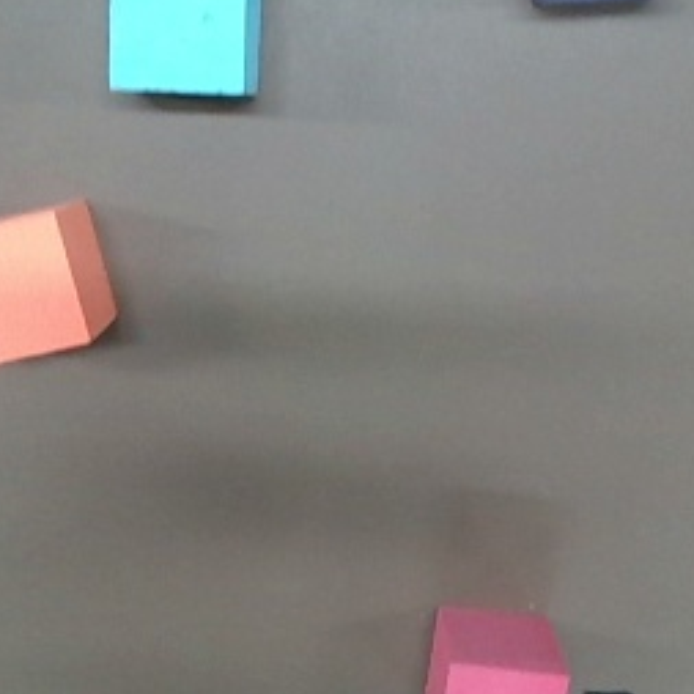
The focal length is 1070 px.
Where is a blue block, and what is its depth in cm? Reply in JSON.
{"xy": [185, 1], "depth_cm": 43.8}
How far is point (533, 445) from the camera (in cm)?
54.4
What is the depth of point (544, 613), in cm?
56.5
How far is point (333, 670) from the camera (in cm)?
57.0
